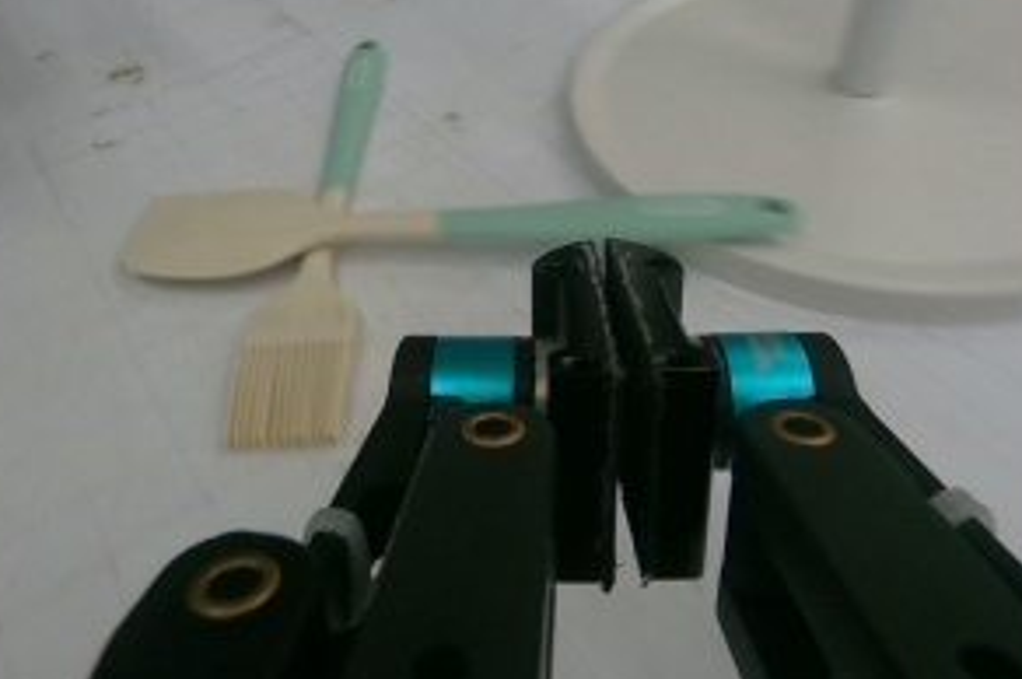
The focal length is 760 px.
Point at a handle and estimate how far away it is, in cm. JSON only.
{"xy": [642, 218], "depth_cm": 22.2}
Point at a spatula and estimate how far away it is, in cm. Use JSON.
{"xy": [208, 236], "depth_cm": 24.7}
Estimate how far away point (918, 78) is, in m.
0.273
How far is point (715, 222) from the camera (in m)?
0.215
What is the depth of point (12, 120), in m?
0.313
